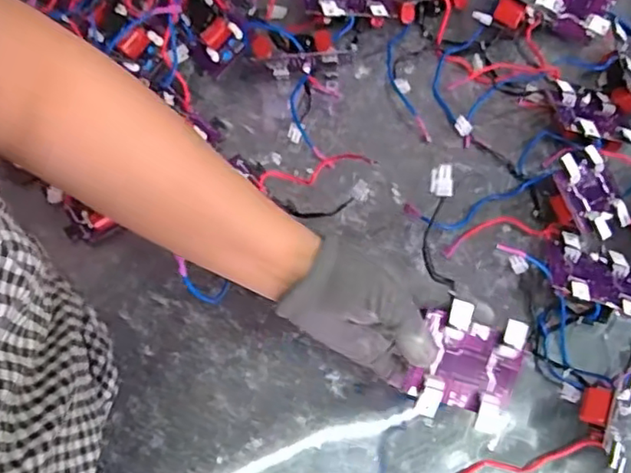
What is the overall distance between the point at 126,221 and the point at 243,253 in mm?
80

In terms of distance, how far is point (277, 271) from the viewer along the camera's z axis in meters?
0.418

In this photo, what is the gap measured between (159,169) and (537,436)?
1.364 ft

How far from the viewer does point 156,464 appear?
1.783 ft

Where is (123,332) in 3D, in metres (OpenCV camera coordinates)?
(-0.176, 0.090, 0.583)

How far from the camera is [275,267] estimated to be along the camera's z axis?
0.416 m

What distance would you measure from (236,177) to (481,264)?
294 mm

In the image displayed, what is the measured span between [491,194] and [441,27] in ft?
0.680

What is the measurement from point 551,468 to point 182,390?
34.7cm

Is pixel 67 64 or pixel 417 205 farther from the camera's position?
pixel 417 205

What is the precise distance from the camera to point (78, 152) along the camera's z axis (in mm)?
389

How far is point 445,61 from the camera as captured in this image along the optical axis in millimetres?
671

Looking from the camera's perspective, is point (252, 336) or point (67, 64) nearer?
point (67, 64)

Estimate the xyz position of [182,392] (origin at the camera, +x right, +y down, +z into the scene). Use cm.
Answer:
(-11.9, 14.3, 56.3)

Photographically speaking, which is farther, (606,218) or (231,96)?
(231,96)

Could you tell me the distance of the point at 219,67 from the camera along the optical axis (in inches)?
25.91

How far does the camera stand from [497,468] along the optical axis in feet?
1.781

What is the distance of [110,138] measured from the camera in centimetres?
38.7

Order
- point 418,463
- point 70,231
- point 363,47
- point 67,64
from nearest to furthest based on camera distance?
1. point 67,64
2. point 418,463
3. point 70,231
4. point 363,47

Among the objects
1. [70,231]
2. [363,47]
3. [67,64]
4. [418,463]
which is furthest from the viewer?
[363,47]

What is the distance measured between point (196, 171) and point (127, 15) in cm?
29.2

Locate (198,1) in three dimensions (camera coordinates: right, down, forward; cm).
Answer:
(-11.7, -24.0, 65.3)

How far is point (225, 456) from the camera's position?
544 mm
